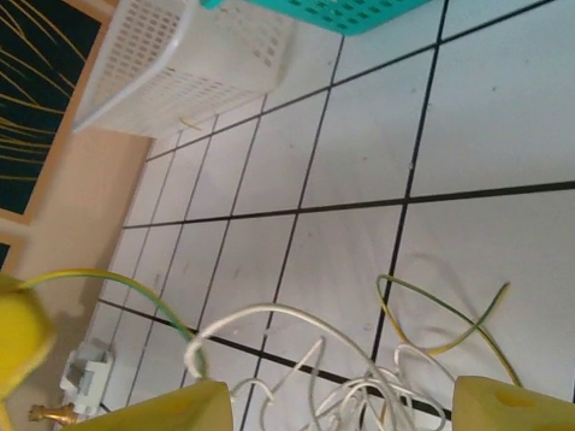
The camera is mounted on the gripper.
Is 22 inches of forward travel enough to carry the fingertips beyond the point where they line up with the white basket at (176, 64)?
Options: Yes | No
Yes
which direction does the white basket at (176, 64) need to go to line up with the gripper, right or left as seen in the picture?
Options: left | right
right
